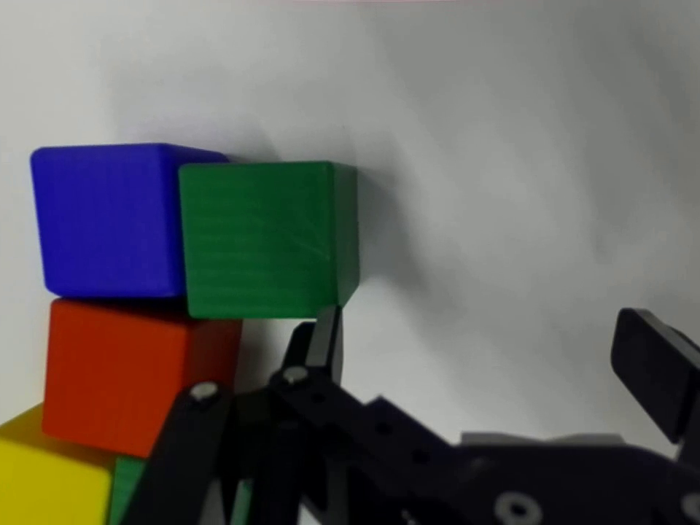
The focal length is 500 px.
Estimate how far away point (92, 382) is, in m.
0.170
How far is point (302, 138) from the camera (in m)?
0.201
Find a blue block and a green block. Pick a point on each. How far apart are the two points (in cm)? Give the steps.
Blue block: at (106, 187), depth ≈ 16.0 cm
Green block: at (267, 212), depth ≈ 15.6 cm
Gap across the image ≈ 5.4 cm
Depth gap = 16.0 - 15.6 = 0.4 cm
Total distance = sqrt(gap across the image^2 + depth gap^2) = sqrt(5.4^2 + 0.4^2) = 5.4 cm
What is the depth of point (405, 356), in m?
0.211
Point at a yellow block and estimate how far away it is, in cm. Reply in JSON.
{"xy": [44, 475], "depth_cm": 17.8}
